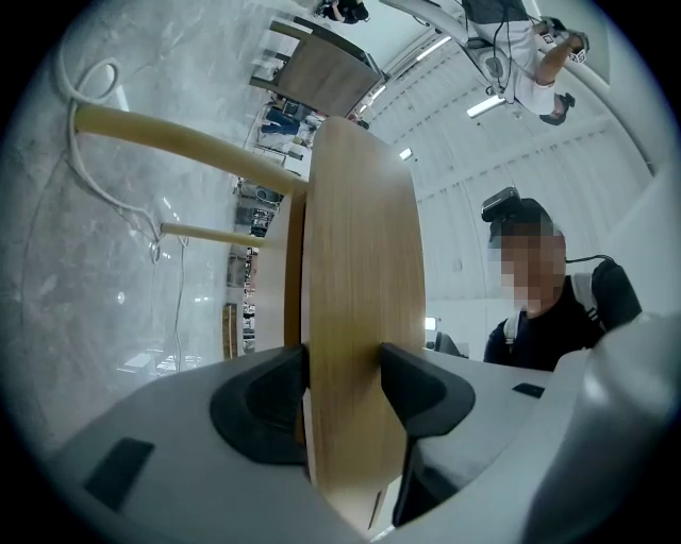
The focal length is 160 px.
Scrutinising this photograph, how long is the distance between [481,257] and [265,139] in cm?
485.8

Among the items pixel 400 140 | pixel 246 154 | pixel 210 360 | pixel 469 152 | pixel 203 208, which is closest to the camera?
pixel 246 154

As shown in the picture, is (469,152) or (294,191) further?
(469,152)

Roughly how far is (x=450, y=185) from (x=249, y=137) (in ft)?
10.482

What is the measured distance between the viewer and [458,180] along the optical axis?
2.182 metres

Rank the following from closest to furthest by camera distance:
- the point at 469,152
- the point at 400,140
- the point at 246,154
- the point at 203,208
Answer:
the point at 246,154 < the point at 203,208 < the point at 469,152 < the point at 400,140

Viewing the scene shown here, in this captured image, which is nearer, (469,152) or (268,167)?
(268,167)

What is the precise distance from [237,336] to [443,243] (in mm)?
3816

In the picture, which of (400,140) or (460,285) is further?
(400,140)

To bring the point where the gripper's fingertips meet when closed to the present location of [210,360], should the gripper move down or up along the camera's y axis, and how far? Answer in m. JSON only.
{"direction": "down", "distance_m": 0.737}

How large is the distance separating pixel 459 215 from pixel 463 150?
4.144ft

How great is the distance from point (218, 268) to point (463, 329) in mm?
3368

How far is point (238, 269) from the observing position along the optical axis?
2579 millimetres

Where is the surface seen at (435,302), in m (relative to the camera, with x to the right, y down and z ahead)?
(1.569, 0.583, 2.426)

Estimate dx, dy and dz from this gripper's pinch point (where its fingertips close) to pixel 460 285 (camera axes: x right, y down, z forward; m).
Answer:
(1.816, 0.224, 2.031)

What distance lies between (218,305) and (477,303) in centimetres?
346.0

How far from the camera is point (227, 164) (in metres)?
0.146

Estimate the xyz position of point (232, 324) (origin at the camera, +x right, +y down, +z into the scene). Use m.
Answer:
(-1.729, 0.916, 2.206)

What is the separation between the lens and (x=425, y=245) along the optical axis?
2709 mm

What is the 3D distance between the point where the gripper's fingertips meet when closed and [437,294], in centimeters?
284.8

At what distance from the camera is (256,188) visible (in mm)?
2494

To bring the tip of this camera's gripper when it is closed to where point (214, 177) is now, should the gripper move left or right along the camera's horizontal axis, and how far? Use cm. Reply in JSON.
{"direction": "left", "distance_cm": 81.4}

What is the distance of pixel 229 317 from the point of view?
2.085 meters

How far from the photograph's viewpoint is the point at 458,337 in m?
2.050

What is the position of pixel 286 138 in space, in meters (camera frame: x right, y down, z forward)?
(-1.287, -3.055, 3.112)

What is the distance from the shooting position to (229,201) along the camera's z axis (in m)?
1.583

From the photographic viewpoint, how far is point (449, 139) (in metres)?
2.250
